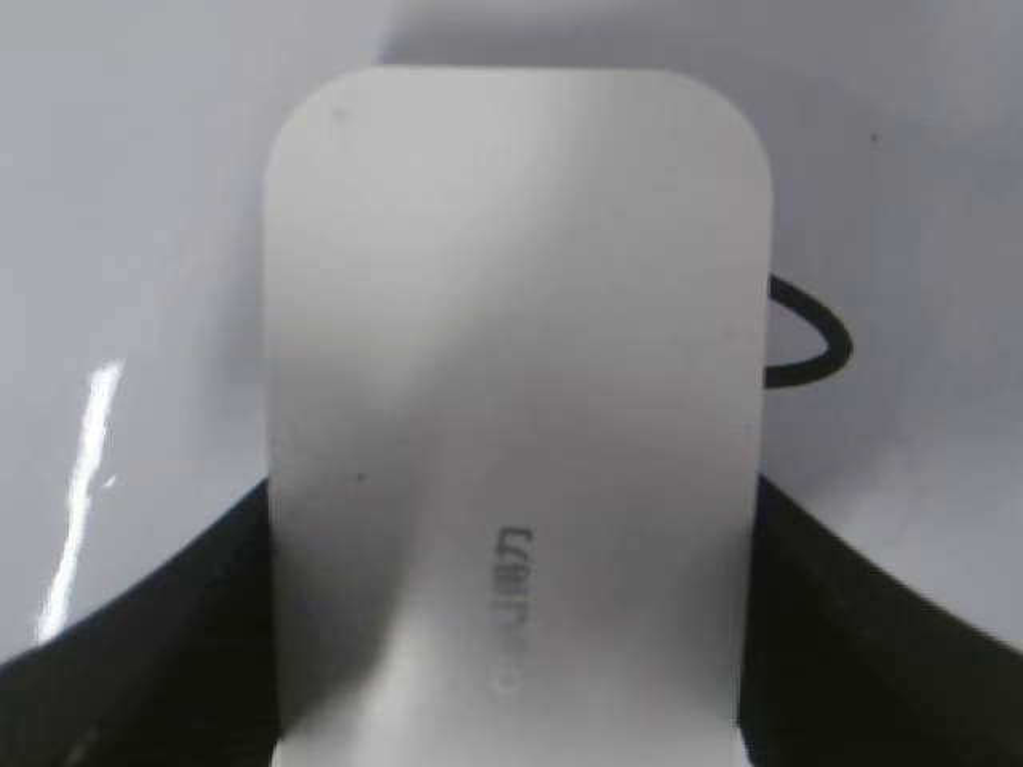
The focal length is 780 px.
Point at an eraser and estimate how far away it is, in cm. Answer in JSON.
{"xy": [512, 401], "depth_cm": 9.1}
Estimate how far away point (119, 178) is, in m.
0.15
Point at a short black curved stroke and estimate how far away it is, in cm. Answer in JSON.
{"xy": [839, 342], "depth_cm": 13.6}
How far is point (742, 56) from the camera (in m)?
0.13
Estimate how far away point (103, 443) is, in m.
0.16
